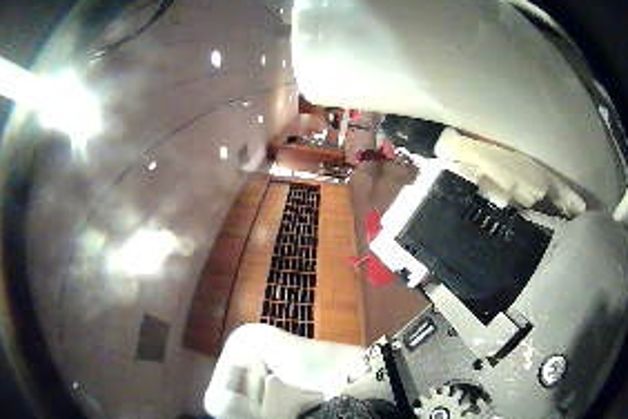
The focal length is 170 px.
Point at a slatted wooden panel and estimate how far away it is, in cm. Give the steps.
Location: (292, 261)
Opposite edges: (273, 258), (315, 261)
Span in pixels = sqrt((315 - 273)^2 + (261 - 258)^2) = 42 px
Physical span: about 80.2 cm
Distance from the camera = focal length * physical span / span in pixels = 170 * 80.2 / 42 = 324.6 cm
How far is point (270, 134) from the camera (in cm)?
456.0
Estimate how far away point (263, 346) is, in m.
0.22
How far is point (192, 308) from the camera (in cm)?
207.8
